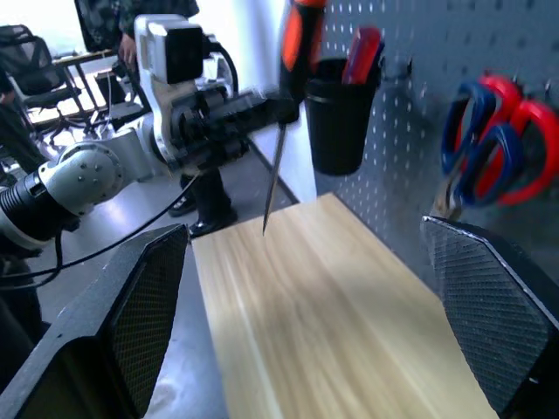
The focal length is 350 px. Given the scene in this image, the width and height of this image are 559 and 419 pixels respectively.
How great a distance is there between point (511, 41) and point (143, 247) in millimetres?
291

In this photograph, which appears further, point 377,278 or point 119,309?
point 377,278

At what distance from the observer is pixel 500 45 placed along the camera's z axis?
25.3cm

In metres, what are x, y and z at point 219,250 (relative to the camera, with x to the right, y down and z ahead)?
(-0.096, 0.070, 0.599)

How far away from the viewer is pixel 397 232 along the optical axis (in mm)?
505

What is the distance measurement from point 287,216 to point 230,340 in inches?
10.63

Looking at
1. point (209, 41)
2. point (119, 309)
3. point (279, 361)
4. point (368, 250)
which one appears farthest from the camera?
point (368, 250)

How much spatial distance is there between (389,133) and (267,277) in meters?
0.26

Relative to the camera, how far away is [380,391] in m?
0.34

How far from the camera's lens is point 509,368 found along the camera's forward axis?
6.6 centimetres

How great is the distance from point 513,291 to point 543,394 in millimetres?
18

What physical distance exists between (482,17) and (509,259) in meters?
0.27

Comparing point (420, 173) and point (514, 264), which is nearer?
point (514, 264)

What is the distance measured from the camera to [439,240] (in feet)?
0.31

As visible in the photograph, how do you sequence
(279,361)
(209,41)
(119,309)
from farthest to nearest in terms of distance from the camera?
(279,361) → (209,41) → (119,309)

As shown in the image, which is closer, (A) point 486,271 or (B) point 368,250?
(A) point 486,271

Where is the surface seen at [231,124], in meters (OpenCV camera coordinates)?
(-0.034, -0.067, 0.273)

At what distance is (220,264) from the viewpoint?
0.57 meters

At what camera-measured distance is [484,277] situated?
7.4 cm

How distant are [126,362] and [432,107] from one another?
358 millimetres

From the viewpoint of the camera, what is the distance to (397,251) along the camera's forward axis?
513 millimetres

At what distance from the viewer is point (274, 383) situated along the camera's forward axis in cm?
37.3

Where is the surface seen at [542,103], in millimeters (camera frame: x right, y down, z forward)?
(182, -72, 231)
